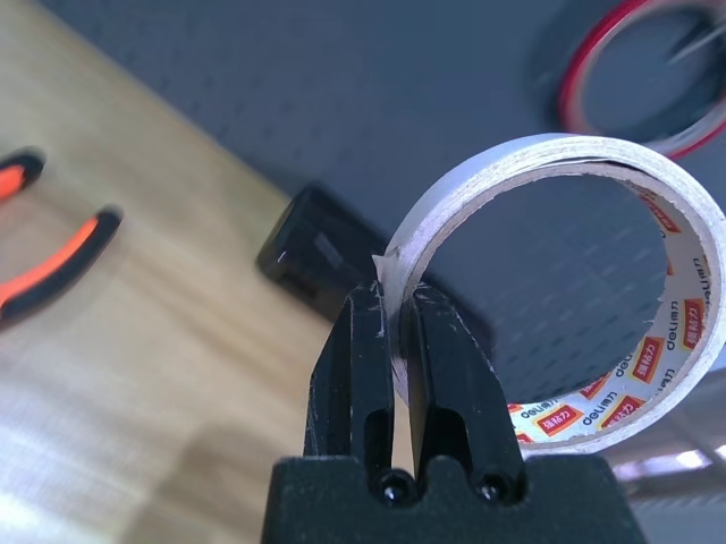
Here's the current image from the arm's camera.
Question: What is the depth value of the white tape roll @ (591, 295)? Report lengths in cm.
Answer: Roughly 34.5 cm from the viewpoint.

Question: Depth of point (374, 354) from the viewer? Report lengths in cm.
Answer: Point (374, 354) sits about 9.0 cm away.

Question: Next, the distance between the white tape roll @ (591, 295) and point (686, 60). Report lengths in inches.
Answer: About 6.8 in.

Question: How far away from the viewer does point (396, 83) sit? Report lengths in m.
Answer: Maybe 0.270 m.

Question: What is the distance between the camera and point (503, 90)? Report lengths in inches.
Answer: Depth: 10.2 in.

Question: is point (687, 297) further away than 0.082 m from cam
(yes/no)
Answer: Yes

